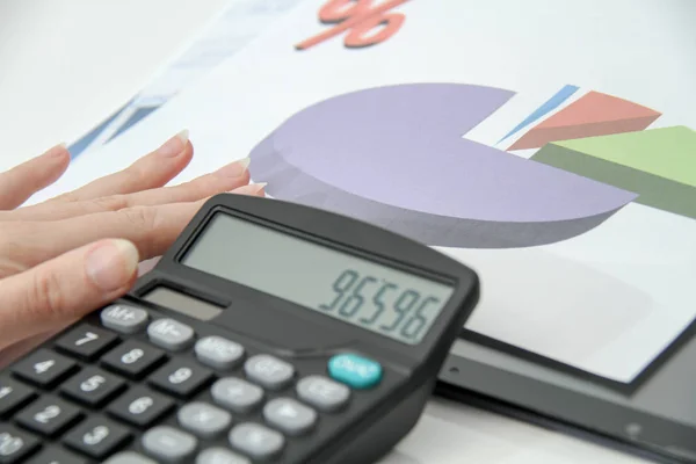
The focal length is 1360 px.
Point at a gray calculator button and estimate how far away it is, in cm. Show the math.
Location: (289, 415)
Edges: (263, 408), (316, 421)
Size in the image = sqrt((316 - 263)^2 + (421 - 408)^2) = 55 px
Physical size: about 1.6 cm
Distance from the camera = focal length * physical size / size in the image = 1360 * 1.6 / 55 = 39.6 cm
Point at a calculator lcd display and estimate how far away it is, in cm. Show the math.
Location: (318, 278)
Edges: (197, 239), (439, 313)
Size in the image = sqrt((439 - 197)^2 + (313 - 239)^2) = 253 px
Physical size: about 8.7 cm
Distance from the camera = focal length * physical size / size in the image = 1360 * 8.7 / 253 = 46.8 cm
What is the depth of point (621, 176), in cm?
55.5
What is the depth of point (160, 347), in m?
0.450
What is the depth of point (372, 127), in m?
0.608
